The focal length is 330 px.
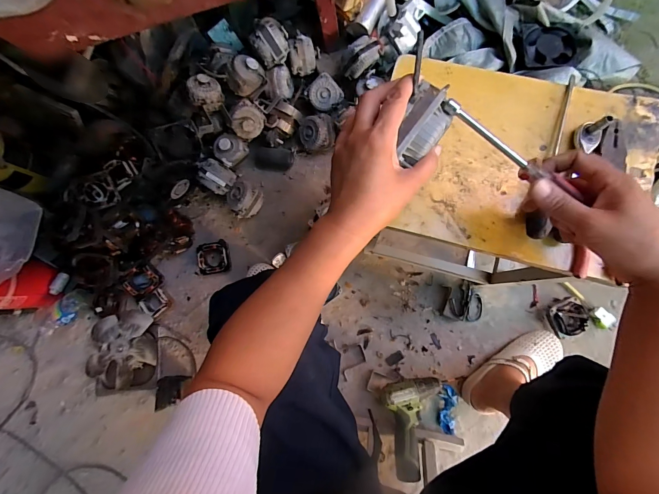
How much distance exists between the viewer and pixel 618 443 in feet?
0.92

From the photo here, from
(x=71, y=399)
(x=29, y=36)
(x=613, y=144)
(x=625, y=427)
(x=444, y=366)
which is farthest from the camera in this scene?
(x=71, y=399)

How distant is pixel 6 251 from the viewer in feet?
1.50

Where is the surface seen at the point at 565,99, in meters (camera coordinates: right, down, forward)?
(0.297, -0.186, 0.413)

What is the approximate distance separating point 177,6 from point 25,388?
1.11 meters

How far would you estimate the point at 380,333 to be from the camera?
82.5 centimetres

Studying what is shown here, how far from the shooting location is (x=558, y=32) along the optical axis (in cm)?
76.7

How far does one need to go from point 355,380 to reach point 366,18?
2.874 ft

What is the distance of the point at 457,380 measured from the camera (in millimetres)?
783

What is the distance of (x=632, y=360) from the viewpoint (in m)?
0.28

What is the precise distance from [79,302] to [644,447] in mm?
1103

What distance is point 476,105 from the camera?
1.394 ft

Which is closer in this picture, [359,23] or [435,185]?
[435,185]

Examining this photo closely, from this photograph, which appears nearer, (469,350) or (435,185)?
(435,185)

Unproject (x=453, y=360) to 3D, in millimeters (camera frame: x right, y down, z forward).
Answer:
(300, 275, 793)

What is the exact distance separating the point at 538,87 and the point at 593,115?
7.4 cm

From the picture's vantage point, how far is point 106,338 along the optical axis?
0.81 meters

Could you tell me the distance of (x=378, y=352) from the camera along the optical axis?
2.688ft

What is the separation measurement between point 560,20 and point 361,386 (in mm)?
994

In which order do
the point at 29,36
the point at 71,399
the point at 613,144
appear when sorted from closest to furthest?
the point at 29,36 < the point at 613,144 < the point at 71,399

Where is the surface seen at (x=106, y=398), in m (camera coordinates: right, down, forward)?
(-0.589, 0.399, 0.864)

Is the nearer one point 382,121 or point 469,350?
point 382,121

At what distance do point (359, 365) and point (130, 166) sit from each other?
2.482ft
